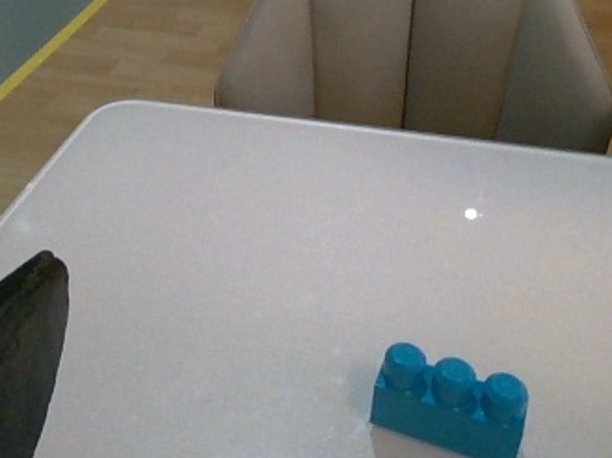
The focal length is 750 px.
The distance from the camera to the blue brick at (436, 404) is eighteen inches.
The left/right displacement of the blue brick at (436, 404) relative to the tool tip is three inches to the right.
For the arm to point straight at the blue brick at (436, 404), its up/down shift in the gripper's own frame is twelve inches down.
